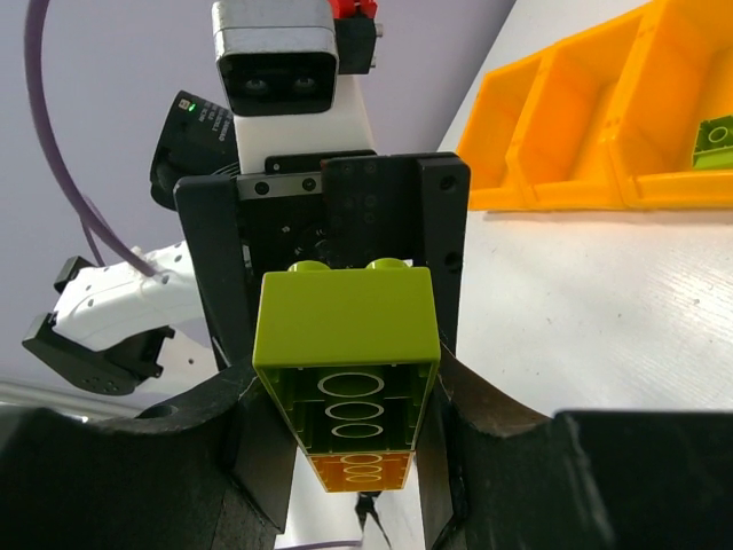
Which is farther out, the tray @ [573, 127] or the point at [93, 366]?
The tray @ [573, 127].
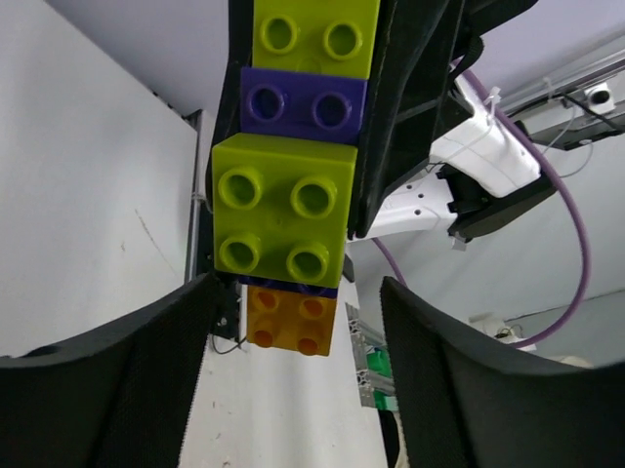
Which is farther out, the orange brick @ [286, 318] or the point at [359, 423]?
The point at [359, 423].
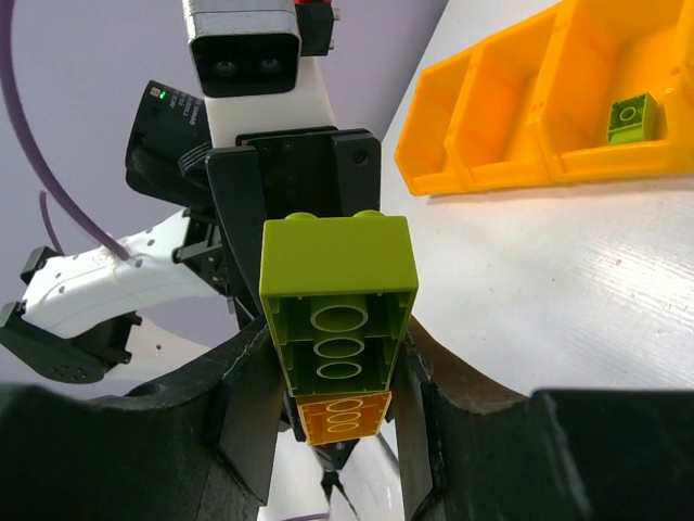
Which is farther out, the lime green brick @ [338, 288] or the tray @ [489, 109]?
The tray.
